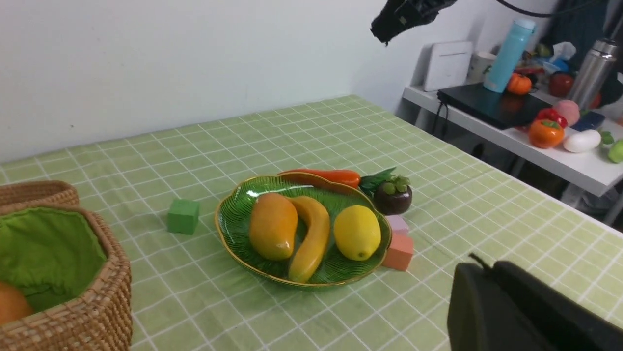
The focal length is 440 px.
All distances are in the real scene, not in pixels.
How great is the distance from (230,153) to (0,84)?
35.5 cm

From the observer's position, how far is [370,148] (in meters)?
0.937

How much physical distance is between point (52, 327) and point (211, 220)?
12.70 inches

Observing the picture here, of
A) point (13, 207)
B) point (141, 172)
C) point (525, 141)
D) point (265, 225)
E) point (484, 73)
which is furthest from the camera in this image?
point (484, 73)

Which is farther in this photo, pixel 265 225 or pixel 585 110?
pixel 585 110

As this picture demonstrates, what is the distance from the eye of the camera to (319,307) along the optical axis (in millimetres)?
552

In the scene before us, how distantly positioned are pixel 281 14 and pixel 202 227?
1.507 feet

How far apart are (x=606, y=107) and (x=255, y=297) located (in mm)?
1236

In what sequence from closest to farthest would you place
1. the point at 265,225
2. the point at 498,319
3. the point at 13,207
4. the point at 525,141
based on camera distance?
1. the point at 498,319
2. the point at 13,207
3. the point at 265,225
4. the point at 525,141

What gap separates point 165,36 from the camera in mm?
741

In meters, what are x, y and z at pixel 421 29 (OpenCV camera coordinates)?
(0.290, -0.384, 1.179)

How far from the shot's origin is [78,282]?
17.63 inches

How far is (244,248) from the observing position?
608 millimetres

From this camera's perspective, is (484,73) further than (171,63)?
Yes

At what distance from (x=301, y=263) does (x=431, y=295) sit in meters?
0.189

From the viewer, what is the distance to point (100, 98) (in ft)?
2.399

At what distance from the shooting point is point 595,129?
1.151 m

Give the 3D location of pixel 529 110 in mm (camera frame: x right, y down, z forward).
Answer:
(610, -180, 1245)

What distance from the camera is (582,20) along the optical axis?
4.711 ft

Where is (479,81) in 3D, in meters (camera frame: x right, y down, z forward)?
(0.519, -0.291, 1.378)

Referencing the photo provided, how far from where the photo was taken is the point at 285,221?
590 mm

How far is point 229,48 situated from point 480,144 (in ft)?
2.598

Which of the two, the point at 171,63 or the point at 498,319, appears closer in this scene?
the point at 498,319
